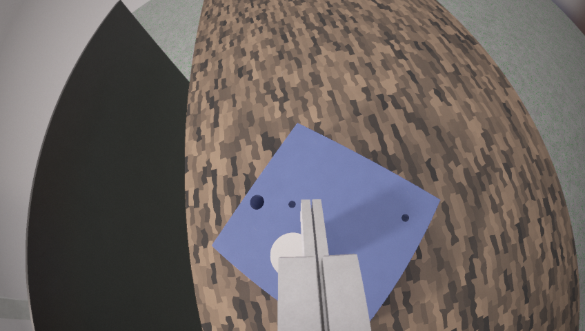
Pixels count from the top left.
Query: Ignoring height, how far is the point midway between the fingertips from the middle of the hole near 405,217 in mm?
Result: 78 millimeters
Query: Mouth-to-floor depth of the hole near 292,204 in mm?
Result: 7 millimeters
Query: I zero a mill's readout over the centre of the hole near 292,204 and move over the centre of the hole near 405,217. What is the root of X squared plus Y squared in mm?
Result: 112 millimeters
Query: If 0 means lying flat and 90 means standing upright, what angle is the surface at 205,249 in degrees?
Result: 0°
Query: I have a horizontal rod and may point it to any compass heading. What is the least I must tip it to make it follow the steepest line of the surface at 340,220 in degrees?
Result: 0°
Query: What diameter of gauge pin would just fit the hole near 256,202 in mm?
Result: 16 millimeters
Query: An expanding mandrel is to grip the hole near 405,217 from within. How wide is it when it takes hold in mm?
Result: 8 millimeters
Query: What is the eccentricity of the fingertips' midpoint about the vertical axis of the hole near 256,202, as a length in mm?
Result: 73 millimeters
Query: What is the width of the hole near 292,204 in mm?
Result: 7 millimeters
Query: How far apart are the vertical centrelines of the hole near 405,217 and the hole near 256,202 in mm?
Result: 149 millimeters
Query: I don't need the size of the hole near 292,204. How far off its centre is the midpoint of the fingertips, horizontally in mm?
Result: 38 millimeters
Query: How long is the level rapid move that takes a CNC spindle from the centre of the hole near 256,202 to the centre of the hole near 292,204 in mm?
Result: 37 millimeters
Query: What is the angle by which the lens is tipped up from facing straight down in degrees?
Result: 24°
